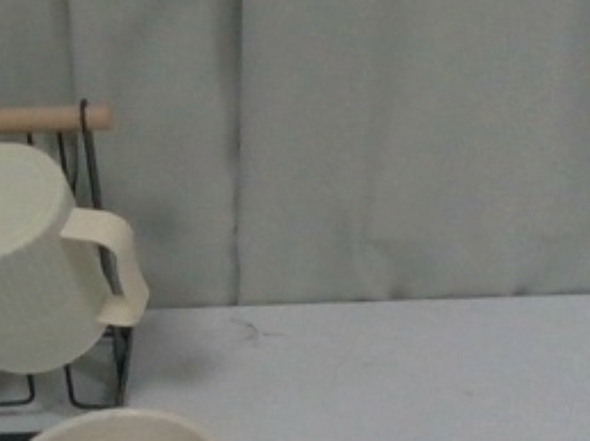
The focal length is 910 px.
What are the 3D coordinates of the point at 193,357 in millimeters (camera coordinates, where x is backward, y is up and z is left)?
(-583, -89, 66)

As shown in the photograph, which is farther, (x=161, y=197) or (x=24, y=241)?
(x=161, y=197)

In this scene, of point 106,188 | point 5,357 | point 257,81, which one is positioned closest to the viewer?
point 5,357

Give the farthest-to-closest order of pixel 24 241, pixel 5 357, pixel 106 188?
pixel 106 188 > pixel 5 357 > pixel 24 241

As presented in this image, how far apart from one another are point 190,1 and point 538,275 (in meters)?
0.309

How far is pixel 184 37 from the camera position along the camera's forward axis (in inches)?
20.49

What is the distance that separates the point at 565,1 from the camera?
52.3cm

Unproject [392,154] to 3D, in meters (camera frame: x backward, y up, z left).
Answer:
(-0.571, 0.040, -0.059)

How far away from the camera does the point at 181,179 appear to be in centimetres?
57.3

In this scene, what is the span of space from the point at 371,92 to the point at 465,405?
193 millimetres

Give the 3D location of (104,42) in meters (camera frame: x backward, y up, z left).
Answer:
(-0.502, 0.097, 0.105)

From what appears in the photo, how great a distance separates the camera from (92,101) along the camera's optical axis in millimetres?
518

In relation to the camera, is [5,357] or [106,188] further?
[106,188]

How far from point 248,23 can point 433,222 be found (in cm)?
18.8

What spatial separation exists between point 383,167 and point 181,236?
138 millimetres

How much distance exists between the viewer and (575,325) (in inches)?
24.47

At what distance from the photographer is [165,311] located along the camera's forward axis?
636mm

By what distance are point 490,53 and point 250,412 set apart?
0.250 meters

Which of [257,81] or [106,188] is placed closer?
[257,81]

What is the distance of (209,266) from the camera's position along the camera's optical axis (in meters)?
0.617

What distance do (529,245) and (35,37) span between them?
346mm

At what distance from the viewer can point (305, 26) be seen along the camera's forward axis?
51.2 centimetres

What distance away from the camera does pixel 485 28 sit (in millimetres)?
528
